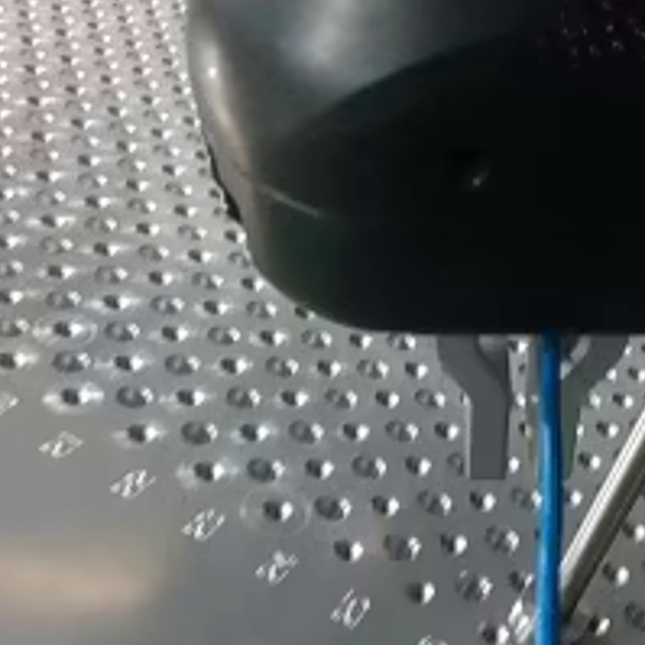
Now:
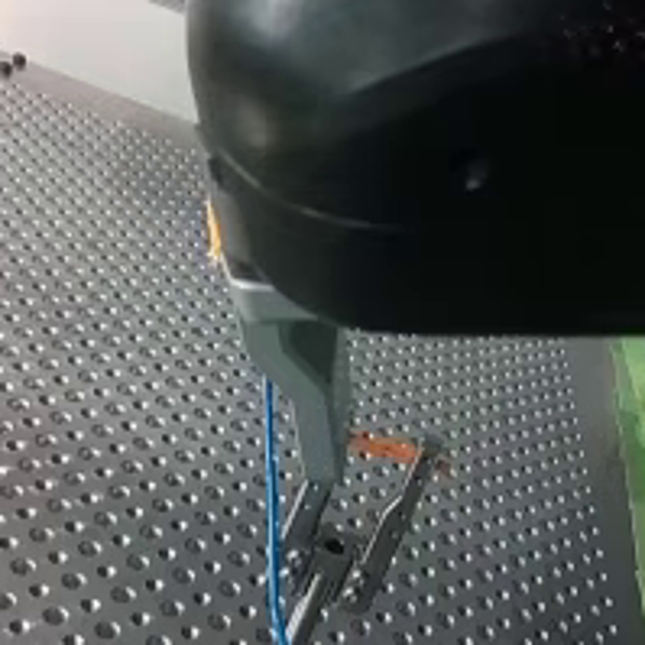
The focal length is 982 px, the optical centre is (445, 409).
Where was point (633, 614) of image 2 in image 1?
out of view
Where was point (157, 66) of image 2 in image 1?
out of view
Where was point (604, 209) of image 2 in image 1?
on the gripper
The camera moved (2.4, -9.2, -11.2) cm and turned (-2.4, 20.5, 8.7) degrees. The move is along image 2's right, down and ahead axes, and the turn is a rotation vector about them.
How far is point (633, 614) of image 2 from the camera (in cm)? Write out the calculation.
In image 1: out of view, so can't triangulate
Depth by eye ≈ 51.8 cm
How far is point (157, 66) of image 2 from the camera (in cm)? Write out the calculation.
In image 1: out of view, so can't triangulate
Depth by eye ≈ 98.3 cm
